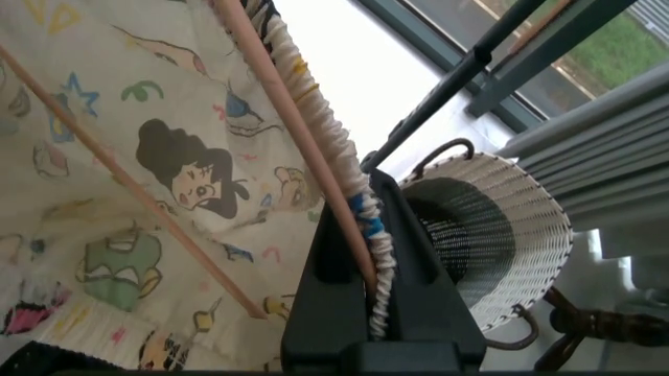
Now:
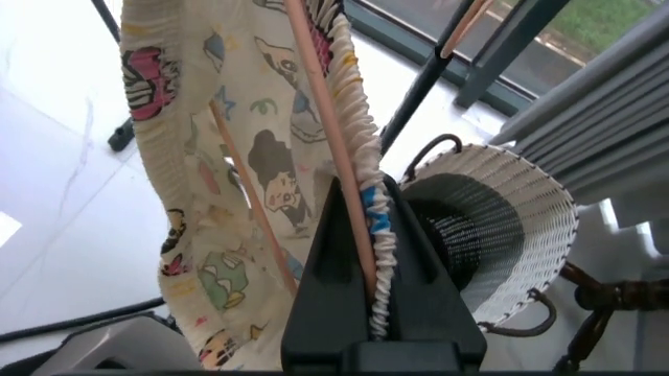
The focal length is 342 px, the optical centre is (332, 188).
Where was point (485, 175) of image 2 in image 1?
[488, 187]
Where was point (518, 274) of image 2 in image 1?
[504, 288]
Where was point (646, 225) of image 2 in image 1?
[628, 259]
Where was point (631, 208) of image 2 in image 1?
[617, 241]
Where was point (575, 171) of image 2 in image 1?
[572, 197]
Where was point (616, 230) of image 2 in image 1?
[599, 260]
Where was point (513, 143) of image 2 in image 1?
[516, 160]
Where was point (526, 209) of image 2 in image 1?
[522, 226]
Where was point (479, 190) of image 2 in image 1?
[478, 200]
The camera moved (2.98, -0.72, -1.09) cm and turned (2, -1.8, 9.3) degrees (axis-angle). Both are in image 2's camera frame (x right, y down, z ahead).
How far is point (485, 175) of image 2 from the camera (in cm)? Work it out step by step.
In image 1: (488, 187)
Lens distortion: small
Corrected for the turn = (488, 187) rotated by (-2, 1.8, -9.3) degrees = (500, 173)
Parallax in x = 500 - 485 = 15 px
Pixels from centre = 500 - 332 = 168 px
Depth = (focal length * move right - pixels from centre * move ahead) / parallax = (342 * 2.98 - 168 * (-1.09)) / 15 = (1019.16 - (-183.12)) / 15 = 1202.28 / 15 = 80.2 cm
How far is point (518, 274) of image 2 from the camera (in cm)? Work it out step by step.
In image 1: (504, 288)
Lens distortion: small
Corrected for the turn = (504, 288) rotated by (-2, 1.8, -9.3) degrees = (535, 272)
Parallax in x = 535 - 518 = 17 px
Pixels from centre = 535 - 332 = 203 px
Depth = (focal length * move right - pixels from centre * move ahead) / parallax = (342 * 2.98 - 203 * (-1.09)) / 17 = (1019.16 - (-221.27)) / 17 = 1240.43 / 17 = 73.0 cm
